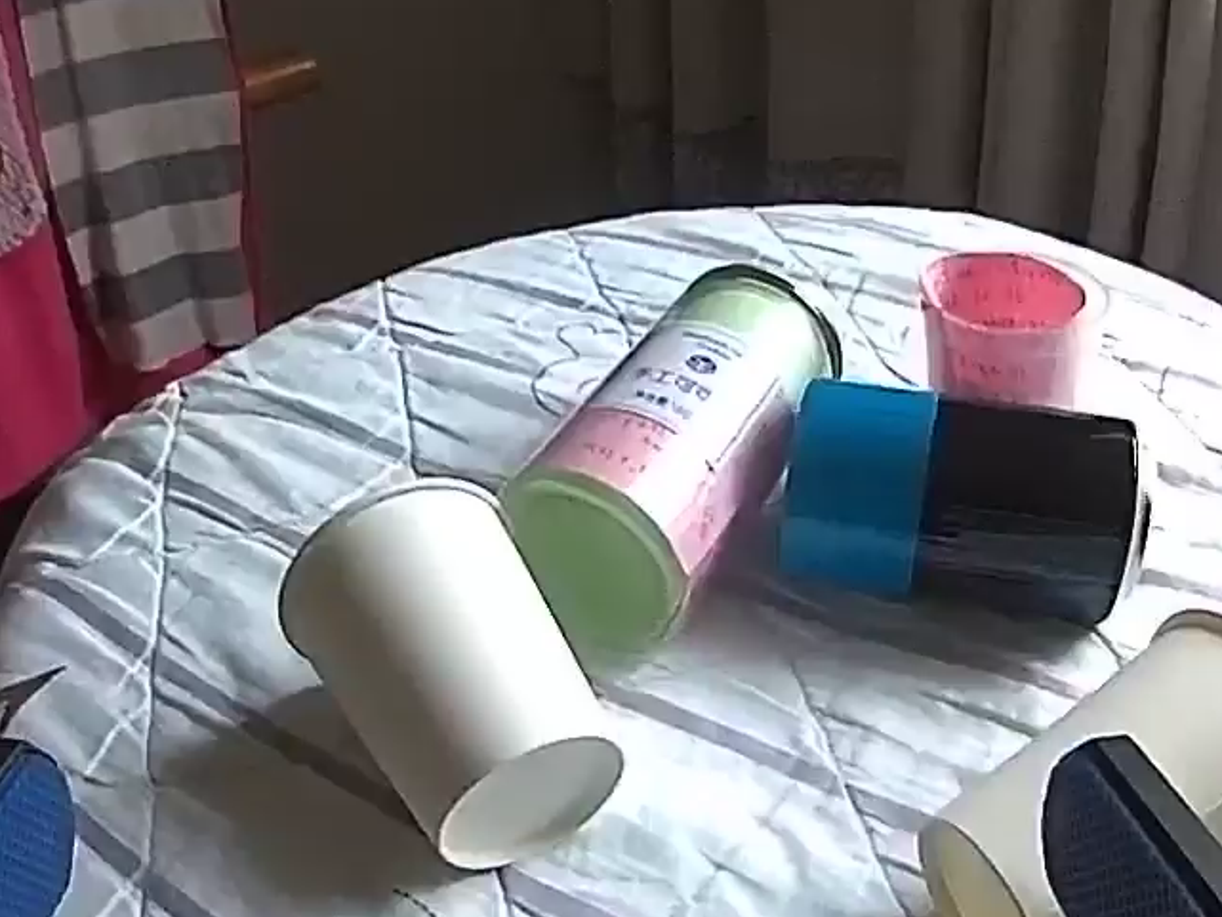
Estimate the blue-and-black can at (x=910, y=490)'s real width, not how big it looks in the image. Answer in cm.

6.0 cm

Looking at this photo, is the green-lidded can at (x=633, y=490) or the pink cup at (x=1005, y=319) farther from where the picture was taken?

The pink cup

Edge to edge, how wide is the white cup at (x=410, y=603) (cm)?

6.0 cm

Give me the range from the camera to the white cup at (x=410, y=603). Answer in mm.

299 mm

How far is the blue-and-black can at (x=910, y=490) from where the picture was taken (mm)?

338 mm

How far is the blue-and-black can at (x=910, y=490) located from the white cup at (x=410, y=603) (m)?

0.150 m

